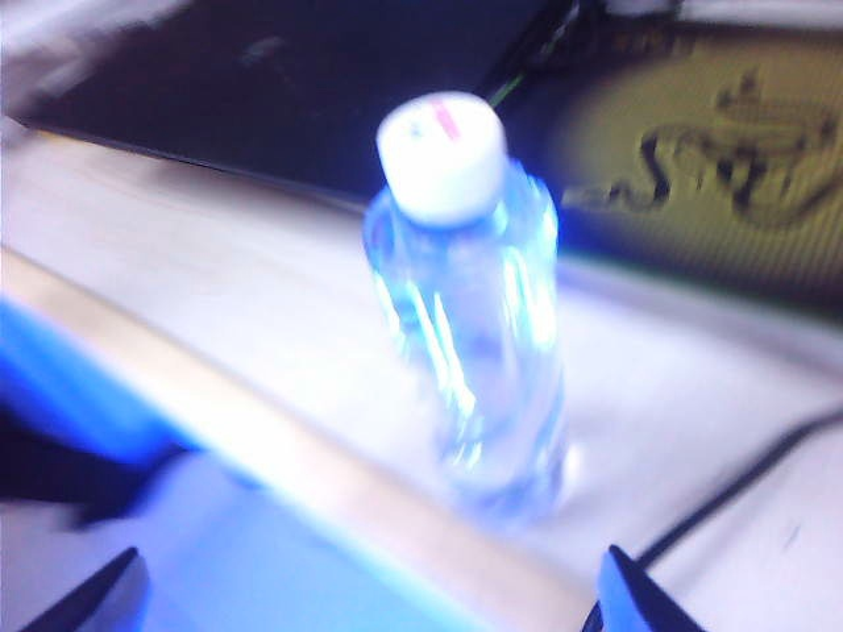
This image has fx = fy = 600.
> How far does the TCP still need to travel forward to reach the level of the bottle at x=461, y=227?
The bottle at x=461, y=227: 0.074 m.
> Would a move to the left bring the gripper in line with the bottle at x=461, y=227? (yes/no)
no
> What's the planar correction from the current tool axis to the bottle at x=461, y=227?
Move the gripper 0.015 m right and 0.023 m up.
